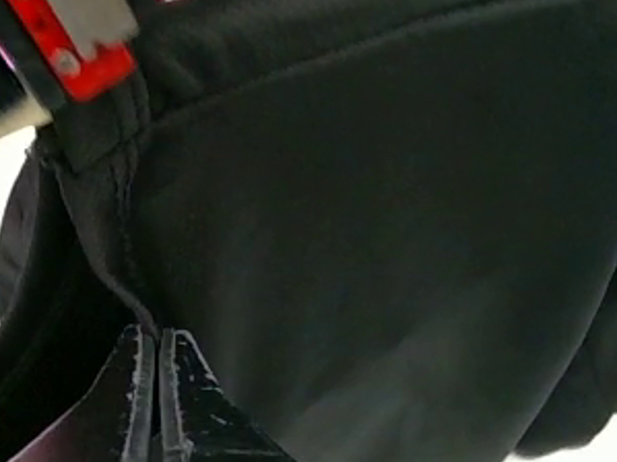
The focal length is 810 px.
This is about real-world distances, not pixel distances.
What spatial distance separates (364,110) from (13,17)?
0.262 ft

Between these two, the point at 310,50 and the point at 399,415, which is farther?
the point at 399,415

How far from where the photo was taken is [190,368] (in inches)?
4.67

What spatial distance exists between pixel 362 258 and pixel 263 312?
0.024 meters

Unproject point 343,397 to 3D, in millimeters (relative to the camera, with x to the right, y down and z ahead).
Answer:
(8, 38, 189)

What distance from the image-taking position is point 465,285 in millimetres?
186

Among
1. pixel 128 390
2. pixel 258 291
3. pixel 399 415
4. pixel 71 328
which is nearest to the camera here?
pixel 128 390

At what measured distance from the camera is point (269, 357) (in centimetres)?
16.6

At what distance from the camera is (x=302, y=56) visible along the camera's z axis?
0.435 ft

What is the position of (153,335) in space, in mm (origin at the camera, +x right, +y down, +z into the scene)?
(-26, 18, 134)

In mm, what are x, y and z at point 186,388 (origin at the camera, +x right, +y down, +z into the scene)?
(-17, 22, 108)

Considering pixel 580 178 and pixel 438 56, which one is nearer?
pixel 438 56

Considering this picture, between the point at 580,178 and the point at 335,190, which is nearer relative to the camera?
the point at 335,190

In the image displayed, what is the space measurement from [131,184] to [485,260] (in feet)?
0.298

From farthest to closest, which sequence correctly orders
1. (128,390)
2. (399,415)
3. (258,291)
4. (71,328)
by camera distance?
(399,415) → (258,291) → (71,328) → (128,390)

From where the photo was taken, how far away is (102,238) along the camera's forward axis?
0.386 ft

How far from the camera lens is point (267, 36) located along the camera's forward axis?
5.05 inches

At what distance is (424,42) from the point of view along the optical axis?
14.3 cm

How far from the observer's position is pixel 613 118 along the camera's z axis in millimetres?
173

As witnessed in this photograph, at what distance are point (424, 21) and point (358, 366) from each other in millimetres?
80

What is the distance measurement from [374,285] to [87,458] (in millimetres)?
98

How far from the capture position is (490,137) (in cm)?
16.3
